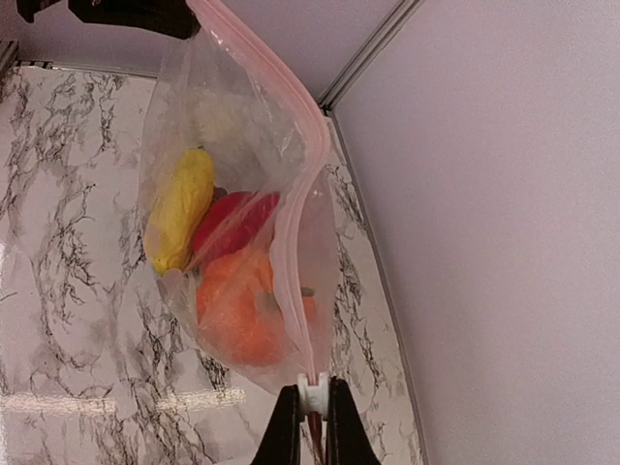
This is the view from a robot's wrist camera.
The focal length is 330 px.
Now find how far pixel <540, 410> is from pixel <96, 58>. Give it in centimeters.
98.2 cm
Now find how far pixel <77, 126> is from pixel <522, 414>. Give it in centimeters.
79.4 cm
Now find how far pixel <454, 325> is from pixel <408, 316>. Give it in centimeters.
9.8 cm
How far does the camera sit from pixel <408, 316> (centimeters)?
55.8 cm
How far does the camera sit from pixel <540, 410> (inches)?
13.0 in
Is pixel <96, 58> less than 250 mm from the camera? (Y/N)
N
